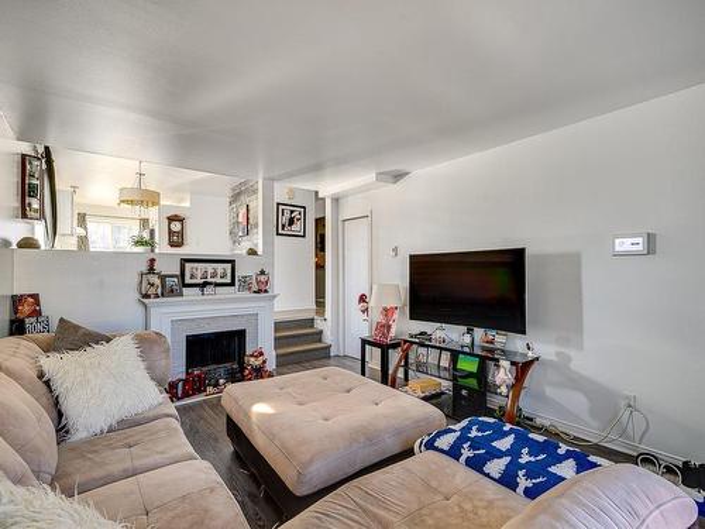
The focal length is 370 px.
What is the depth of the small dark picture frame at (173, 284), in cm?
380.7
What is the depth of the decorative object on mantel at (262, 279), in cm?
434.8
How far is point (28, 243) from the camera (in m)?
3.09
